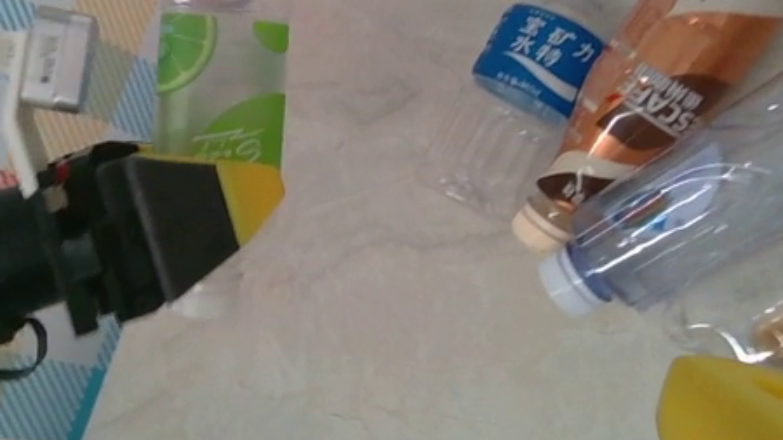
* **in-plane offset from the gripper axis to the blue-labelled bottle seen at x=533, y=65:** Right 12 centimetres and down 5 centimetres.
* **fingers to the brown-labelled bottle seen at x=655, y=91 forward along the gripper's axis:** 22 centimetres.
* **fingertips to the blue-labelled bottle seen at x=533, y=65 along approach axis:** 28 centimetres.
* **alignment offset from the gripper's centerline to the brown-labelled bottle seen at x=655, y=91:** Right 16 centimetres and down 5 centimetres.
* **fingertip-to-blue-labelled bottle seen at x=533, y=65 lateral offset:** Right 12 centimetres.
